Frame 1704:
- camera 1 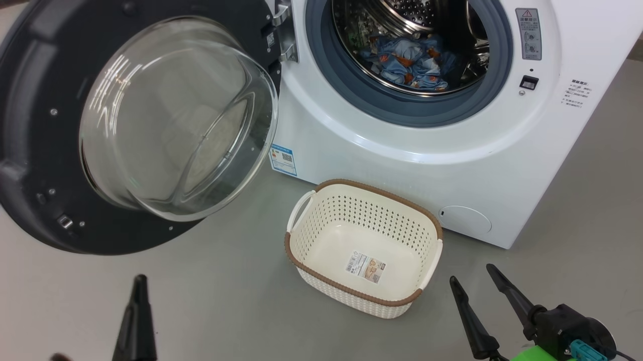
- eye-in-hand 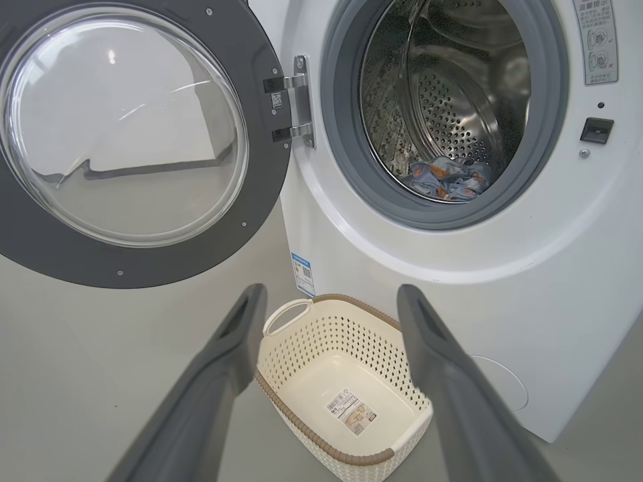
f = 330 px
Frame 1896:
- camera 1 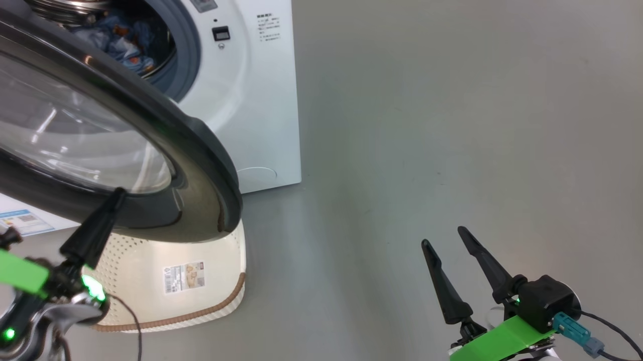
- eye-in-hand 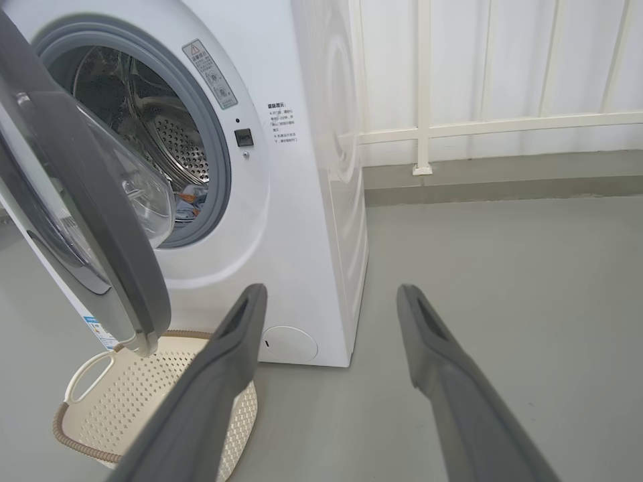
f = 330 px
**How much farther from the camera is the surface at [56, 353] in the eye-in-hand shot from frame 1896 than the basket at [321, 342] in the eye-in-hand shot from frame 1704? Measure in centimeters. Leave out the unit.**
14.4

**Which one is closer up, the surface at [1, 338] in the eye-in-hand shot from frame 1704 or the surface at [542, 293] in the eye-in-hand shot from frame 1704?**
surface at [542, 293] in the eye-in-hand shot from frame 1704

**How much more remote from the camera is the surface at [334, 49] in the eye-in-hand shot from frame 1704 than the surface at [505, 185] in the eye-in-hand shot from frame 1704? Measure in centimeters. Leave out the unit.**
7.2

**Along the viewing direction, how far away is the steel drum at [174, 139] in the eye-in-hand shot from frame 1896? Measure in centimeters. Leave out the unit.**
73.3

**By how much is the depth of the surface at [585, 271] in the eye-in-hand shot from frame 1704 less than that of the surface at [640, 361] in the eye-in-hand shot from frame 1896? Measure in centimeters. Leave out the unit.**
20.8

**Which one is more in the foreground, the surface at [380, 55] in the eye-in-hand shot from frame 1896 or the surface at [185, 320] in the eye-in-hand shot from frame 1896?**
surface at [185, 320] in the eye-in-hand shot from frame 1896

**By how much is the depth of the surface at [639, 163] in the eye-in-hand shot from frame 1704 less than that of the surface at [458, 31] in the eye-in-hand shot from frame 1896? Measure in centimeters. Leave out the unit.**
71.9

